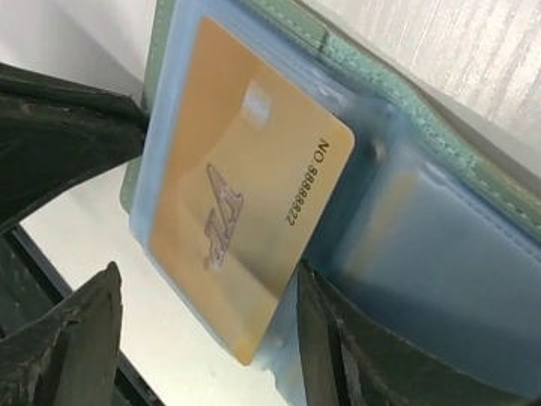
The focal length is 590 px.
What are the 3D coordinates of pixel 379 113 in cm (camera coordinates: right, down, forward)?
(2.2, -1.8, 12.3)

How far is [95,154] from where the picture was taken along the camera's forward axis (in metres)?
0.179

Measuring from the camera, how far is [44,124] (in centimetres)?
16.4

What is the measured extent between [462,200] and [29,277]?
28.9 centimetres

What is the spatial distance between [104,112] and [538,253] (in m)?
0.128

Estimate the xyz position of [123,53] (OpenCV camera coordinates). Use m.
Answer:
(-0.048, -0.049, 0.191)

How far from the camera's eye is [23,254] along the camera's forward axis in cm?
33.7

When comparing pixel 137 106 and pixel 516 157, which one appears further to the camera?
pixel 137 106

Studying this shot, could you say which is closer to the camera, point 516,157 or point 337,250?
point 516,157

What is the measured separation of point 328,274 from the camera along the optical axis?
14.2cm

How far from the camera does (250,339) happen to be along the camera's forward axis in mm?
167

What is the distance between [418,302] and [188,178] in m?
0.074

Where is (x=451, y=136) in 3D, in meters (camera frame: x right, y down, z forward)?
(0.035, -0.013, 0.115)

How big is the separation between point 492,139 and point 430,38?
0.023 metres

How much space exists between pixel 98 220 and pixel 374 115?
6.10 inches

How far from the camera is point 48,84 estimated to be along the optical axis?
169 millimetres

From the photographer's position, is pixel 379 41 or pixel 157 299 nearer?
pixel 379 41

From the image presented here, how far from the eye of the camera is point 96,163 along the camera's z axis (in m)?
0.182

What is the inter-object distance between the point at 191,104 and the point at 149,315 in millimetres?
112

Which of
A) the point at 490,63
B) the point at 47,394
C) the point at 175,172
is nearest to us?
the point at 47,394

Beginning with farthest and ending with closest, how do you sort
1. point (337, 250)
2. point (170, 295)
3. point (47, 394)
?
point (170, 295) > point (337, 250) > point (47, 394)

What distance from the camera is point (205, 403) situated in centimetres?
22.7

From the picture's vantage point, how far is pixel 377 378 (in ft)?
0.266
